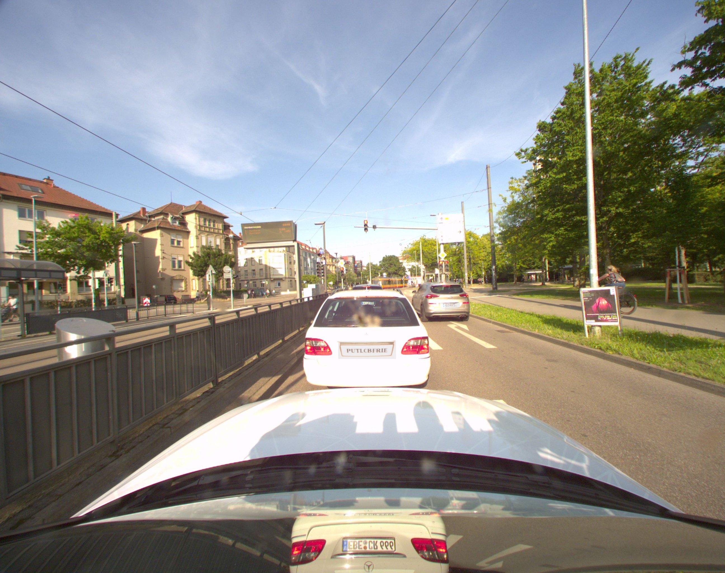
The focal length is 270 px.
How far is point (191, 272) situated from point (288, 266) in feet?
121

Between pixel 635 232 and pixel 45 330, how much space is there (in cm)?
2867

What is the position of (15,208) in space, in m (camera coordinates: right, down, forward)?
(-39.80, -8.47, 30.65)

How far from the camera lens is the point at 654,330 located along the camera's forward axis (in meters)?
6.31

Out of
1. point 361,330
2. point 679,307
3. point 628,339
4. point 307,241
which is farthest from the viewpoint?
point 307,241

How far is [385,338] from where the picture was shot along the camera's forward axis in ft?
11.1

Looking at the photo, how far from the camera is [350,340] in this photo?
3412mm

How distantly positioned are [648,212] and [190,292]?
186ft

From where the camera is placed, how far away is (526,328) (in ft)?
27.3

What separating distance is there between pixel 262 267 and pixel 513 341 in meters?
76.0

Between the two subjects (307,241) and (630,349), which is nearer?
(630,349)

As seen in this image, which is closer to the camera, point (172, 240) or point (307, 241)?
point (307, 241)

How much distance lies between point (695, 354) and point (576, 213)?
12250 mm

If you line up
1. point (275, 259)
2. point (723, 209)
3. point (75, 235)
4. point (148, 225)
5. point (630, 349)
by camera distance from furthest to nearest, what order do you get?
point (275, 259) > point (148, 225) > point (75, 235) > point (723, 209) > point (630, 349)

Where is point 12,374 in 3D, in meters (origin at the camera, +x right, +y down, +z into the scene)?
(-7.54, 1.89, 5.76)

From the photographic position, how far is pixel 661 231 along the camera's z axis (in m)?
11.2

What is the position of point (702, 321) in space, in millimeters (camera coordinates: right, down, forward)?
(8762, 943, 7104)

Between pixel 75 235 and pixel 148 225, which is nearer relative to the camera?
pixel 75 235

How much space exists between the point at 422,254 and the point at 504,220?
4818cm

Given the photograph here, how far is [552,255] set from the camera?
16523mm

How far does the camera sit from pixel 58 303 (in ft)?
97.1

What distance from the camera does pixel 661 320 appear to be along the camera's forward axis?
7597 millimetres

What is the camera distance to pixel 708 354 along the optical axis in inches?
178
